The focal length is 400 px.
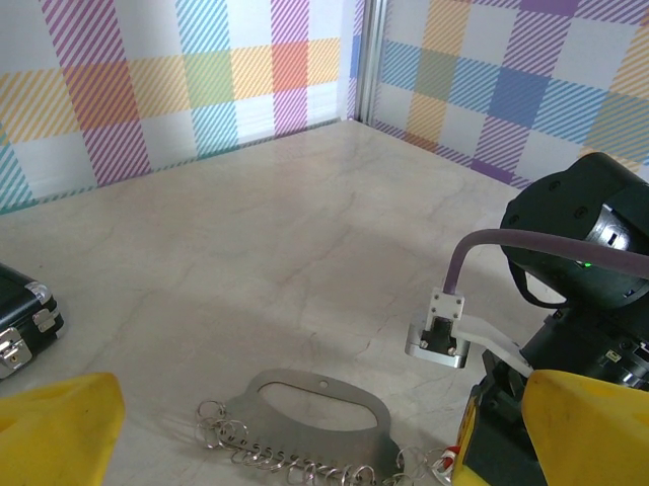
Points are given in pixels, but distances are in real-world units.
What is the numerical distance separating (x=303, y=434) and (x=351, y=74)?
801mm

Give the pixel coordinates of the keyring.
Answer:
(304, 433)

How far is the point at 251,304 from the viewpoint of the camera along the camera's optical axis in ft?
1.397

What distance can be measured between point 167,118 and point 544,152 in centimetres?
65.6

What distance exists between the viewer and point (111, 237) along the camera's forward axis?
1.661 feet

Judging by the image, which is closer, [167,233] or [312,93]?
[167,233]

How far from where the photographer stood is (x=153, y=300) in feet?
1.384

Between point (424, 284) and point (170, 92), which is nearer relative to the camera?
point (424, 284)

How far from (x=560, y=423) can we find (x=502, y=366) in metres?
0.207

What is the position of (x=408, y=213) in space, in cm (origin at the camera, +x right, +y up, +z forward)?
(13.3, 4.7, 59.4)

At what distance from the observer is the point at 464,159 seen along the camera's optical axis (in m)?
0.825

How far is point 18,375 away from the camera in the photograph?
34.2 cm

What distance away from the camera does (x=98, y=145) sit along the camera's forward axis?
1.985 ft

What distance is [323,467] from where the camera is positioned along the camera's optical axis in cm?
29.5

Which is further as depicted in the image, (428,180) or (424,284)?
(428,180)

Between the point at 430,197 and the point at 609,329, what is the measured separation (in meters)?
0.429

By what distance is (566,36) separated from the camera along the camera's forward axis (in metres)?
0.619

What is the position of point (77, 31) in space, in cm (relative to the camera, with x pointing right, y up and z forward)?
(-32.2, 28.4, 52.5)
